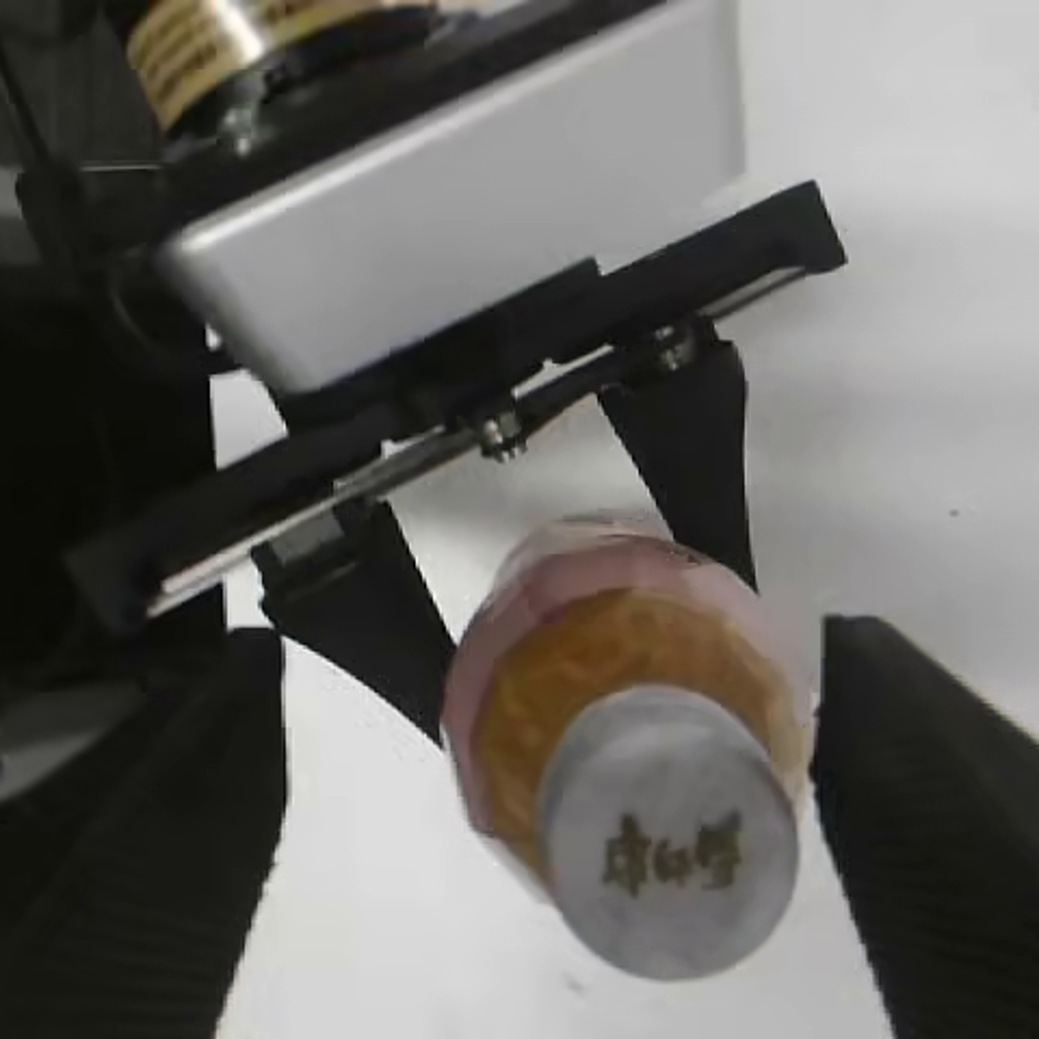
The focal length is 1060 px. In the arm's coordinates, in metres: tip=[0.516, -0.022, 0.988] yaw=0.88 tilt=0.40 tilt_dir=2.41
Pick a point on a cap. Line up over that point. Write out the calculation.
Cap: at (665, 856)
Spot straight below the gripper: (548, 642)
Error right in the image ~ 0.012 m
Error up in the image ~ -0.016 m
Image right, in the arm's axes = (cos(yaw), sin(yaw)) = (cos(0.88), sin(0.88)) = (0.637, 0.771)
Image up, in the arm's axes = (-sin(yaw), cos(yaw)) = (-0.771, 0.637)
Move = error right * image right + error up * image up = 0.012 * (0.637, 0.771) + (-0.016) * (-0.771, 0.637) = (0.020, -0.001) m
Goal = tip + move = (0.516, -0.022) + (0.020, -0.001) = (0.536, -0.023) m
Length of the move = sqrt(0.020**2 + (-0.001)**2) = 0.02002 m
Lined up before the move (within 0.02 m)? 0.02002 >= 0.02, so no
